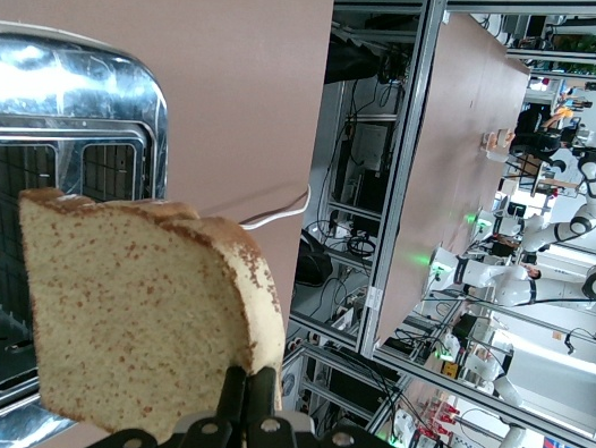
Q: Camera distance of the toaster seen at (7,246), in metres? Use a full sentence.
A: The toaster seen at (7,246) is at a depth of 0.225 metres.
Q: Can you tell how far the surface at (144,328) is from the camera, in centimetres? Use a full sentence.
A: The surface at (144,328) has a depth from the camera of 17.3 centimetres.
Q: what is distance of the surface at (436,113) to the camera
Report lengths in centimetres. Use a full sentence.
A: The surface at (436,113) appears at a camera distance of 149.3 centimetres.
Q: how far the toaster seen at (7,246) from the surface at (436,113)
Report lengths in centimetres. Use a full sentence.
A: Taking depth into account, the toaster seen at (7,246) and the surface at (436,113) are 146.1 centimetres apart.
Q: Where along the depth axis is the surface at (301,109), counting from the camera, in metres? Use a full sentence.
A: The z-distance from the camera to the surface at (301,109) is 0.760 metres.
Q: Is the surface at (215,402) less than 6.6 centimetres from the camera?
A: no
